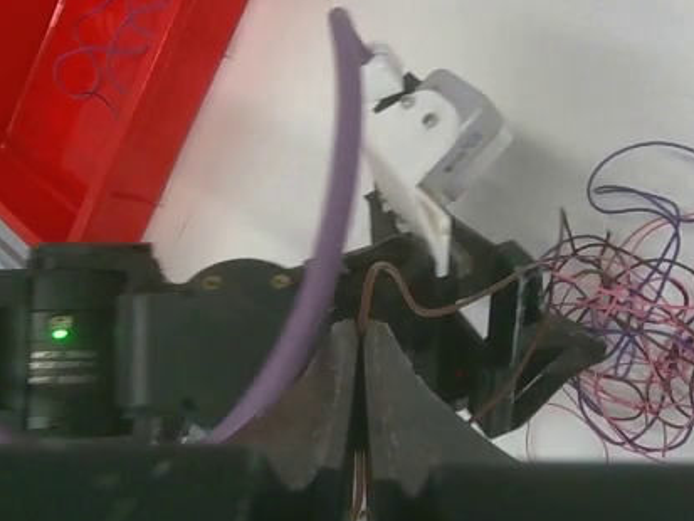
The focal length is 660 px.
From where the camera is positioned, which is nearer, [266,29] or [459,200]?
[459,200]

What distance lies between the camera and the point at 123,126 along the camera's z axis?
0.519m

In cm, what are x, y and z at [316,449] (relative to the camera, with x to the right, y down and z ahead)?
(-0.4, 2.2, 7.8)

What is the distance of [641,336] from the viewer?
383 millimetres

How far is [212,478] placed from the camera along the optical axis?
0.033m

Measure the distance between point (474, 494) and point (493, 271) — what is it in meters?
0.250

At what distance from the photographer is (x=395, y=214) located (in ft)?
0.982

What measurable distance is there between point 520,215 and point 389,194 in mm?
173

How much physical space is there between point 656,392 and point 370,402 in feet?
1.097

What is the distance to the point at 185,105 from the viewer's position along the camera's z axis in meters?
0.565

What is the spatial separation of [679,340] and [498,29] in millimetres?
236

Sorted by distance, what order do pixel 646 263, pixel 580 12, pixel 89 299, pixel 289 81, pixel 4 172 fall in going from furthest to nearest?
pixel 4 172, pixel 289 81, pixel 580 12, pixel 646 263, pixel 89 299

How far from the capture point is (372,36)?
496 mm

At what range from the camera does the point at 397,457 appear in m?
0.074

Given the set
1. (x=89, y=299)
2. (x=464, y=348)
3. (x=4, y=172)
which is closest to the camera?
(x=89, y=299)

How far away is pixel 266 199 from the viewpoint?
529 mm

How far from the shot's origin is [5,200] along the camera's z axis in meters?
0.631

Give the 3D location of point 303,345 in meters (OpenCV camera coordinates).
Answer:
(-0.013, 0.026, 0.204)

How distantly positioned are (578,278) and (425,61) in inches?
7.47

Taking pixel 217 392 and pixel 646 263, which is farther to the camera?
pixel 646 263

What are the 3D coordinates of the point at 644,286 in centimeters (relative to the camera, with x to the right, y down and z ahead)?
(17.8, 1.5, 38.6)

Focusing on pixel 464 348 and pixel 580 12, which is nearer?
pixel 464 348

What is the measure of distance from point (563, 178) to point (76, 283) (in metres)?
0.299
